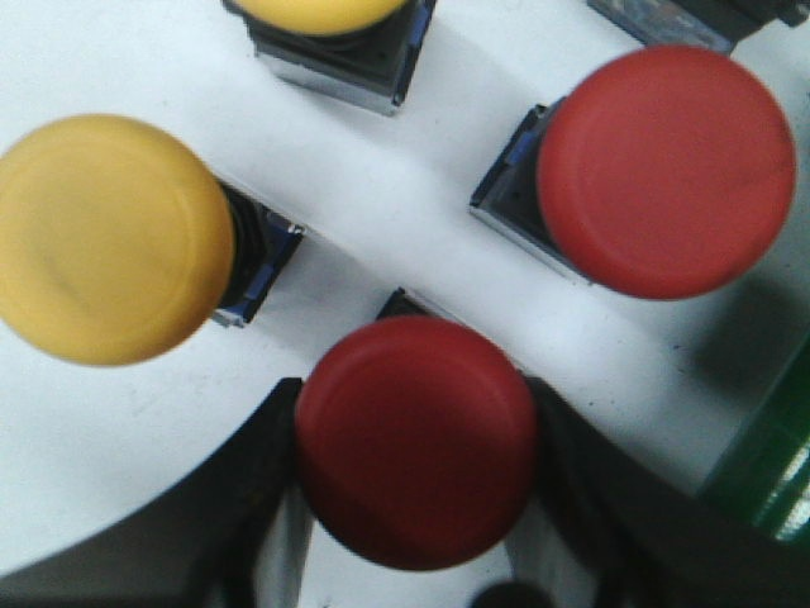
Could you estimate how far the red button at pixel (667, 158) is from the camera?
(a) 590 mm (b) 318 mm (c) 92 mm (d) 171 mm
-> c
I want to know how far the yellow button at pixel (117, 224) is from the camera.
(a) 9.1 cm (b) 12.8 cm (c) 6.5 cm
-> a
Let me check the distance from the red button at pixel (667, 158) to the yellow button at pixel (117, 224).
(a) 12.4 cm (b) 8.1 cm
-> b
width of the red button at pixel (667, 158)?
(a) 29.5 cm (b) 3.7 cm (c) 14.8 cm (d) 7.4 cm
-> b
